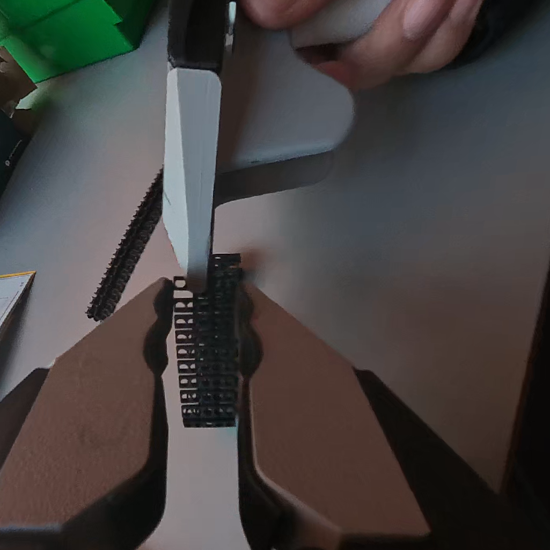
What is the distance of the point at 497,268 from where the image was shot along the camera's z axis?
0.523ft

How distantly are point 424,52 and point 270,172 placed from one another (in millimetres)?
67

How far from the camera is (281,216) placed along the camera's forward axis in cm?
21.0

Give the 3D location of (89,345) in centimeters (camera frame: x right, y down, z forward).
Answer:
(-4.4, 1.7, 9.4)

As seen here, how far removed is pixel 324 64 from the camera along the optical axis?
0.573 feet

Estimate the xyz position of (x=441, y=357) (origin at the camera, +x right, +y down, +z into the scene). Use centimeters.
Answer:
(5.3, 2.9, 15.3)

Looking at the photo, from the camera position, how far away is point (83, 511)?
5.8cm

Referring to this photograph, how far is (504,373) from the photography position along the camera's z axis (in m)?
0.143

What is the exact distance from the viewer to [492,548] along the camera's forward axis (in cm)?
6.3

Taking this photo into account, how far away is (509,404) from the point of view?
0.456 ft

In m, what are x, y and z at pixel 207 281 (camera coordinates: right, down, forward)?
(-0.024, 0.003, 0.143)

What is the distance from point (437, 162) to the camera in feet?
0.616

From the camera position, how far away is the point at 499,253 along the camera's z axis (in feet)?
0.529
